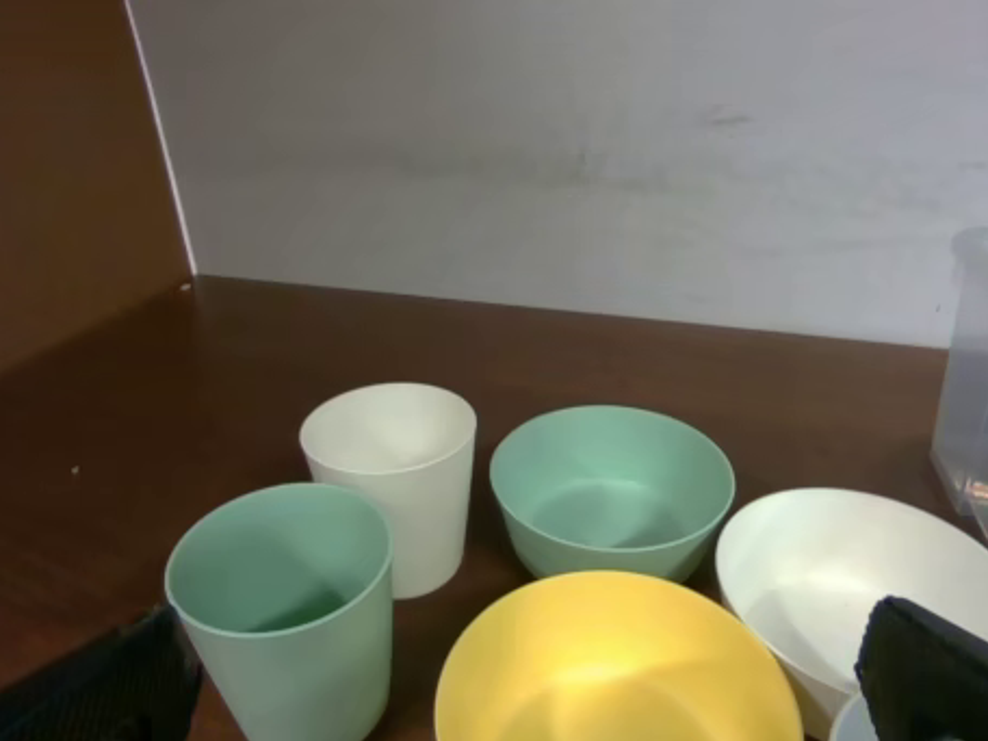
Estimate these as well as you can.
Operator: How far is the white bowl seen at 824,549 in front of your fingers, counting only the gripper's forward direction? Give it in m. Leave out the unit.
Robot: 0.203
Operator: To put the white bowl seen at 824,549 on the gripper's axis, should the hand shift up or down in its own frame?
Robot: down
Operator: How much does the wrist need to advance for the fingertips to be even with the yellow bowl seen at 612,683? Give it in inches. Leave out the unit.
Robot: 5.3
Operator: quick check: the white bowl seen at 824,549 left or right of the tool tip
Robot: right
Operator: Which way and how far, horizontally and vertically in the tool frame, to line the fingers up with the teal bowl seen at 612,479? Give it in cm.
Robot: 4.4 right, 15.4 down
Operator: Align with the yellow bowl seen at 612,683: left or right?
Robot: right
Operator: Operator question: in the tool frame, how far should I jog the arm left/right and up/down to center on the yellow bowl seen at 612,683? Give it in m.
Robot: 0.032 right, 0.161 down
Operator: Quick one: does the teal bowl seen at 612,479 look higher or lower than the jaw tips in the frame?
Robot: higher
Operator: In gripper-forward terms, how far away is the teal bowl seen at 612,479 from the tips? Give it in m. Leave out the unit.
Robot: 0.275
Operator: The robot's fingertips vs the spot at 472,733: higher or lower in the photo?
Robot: higher
